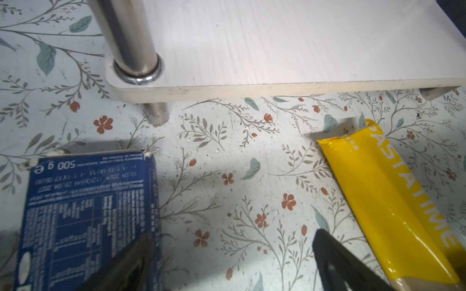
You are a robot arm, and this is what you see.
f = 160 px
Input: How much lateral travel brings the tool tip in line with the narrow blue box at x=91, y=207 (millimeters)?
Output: Left by 90 millimeters
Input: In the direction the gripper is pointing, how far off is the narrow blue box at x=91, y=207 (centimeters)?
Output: 1.4 centimeters
